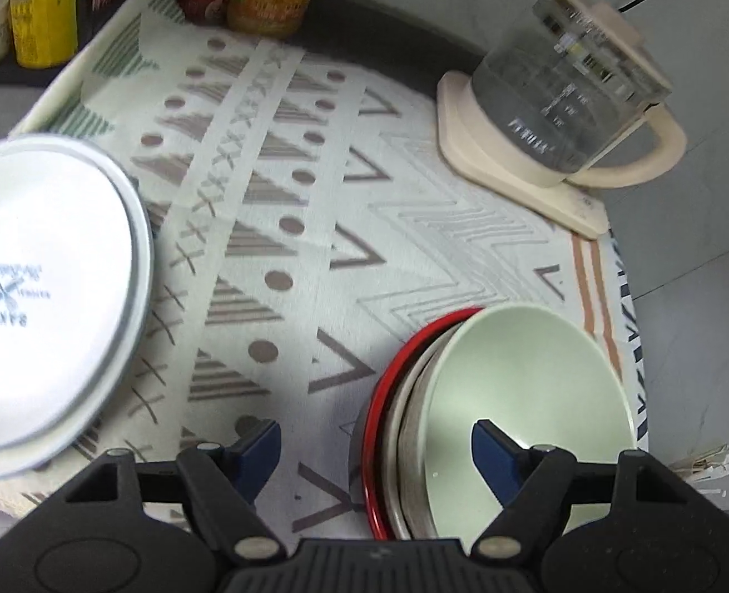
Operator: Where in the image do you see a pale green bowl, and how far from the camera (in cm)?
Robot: 527,391, 21.1 centimetres
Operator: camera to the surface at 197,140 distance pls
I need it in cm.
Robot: 27.4 centimetres.
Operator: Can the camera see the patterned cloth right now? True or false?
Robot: True.
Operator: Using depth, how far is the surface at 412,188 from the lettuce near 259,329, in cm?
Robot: I can't find the lettuce in this picture.
